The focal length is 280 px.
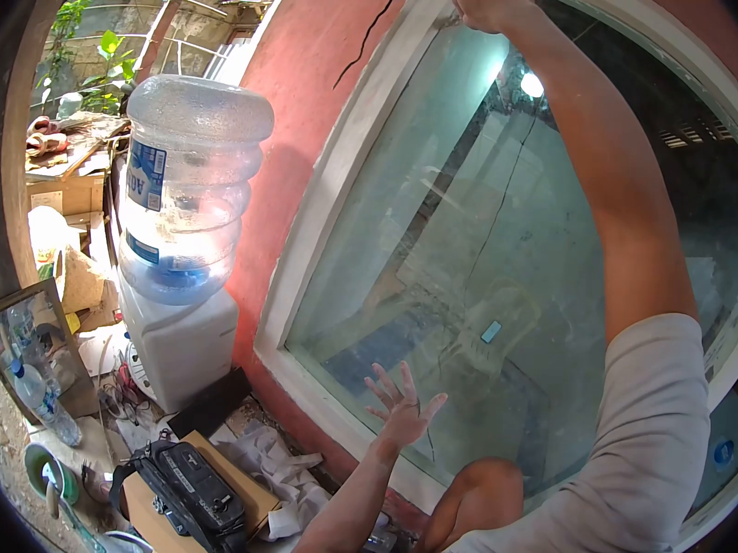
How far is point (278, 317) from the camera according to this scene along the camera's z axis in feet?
2.10

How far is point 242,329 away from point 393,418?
1.551 ft

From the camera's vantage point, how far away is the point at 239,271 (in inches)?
26.51

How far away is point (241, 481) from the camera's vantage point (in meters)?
0.44

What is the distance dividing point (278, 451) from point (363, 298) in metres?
1.30

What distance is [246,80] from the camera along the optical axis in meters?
0.52

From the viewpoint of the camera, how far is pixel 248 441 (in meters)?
0.61

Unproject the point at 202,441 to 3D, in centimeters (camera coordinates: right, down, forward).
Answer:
(-37.9, 38.0, 48.1)

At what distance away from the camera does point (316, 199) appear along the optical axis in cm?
50.7

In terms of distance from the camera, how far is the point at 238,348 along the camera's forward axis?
2.497 feet

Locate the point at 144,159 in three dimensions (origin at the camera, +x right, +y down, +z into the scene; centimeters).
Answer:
(-31.0, -15.5, 27.2)

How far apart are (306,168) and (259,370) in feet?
1.77

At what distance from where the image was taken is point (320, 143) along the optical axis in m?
0.47

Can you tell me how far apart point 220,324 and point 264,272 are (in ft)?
0.50

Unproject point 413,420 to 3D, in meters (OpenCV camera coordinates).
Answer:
(0.078, 0.257, 0.453)

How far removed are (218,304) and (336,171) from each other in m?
0.37

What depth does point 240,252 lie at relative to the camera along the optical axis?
658mm
